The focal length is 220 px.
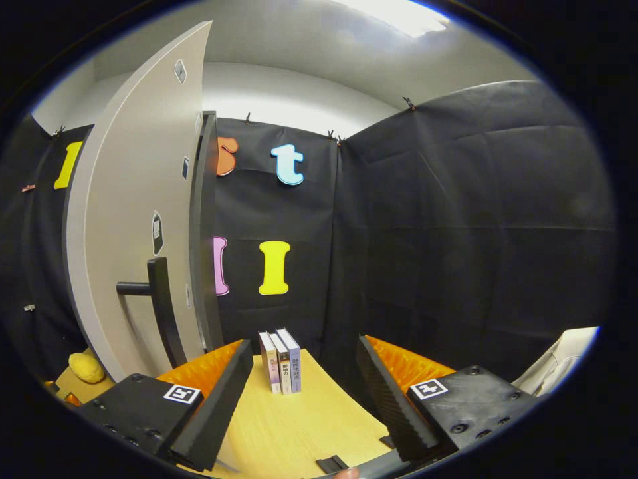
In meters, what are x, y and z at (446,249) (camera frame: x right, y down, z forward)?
(0.386, 0.030, 0.563)

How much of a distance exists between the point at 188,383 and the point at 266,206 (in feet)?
3.02

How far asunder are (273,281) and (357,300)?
40.1 centimetres

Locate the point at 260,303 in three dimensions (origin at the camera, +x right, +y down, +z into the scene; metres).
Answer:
(-0.272, 0.339, 0.934)

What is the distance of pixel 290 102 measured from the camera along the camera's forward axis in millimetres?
1017

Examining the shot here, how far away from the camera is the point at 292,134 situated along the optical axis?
0.99 m

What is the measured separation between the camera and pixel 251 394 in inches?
18.74

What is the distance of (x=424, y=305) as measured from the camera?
0.61 meters

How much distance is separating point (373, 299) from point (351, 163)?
729mm

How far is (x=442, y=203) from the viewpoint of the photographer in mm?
575

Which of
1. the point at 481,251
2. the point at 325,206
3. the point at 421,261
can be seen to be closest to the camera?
the point at 481,251

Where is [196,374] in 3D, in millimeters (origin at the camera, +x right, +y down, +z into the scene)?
(-63, 81, 77)

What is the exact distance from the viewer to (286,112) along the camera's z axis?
1.00m

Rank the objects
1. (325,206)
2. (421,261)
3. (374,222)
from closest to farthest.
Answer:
(421,261)
(374,222)
(325,206)

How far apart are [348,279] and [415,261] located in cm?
38.8

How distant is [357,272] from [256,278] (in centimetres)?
45.6

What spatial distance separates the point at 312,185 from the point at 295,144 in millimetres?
267

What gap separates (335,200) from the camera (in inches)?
43.46

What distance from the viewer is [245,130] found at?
2.843 feet

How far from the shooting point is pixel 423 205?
640 millimetres

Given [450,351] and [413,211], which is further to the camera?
[413,211]

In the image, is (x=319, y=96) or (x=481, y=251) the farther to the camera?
(x=319, y=96)
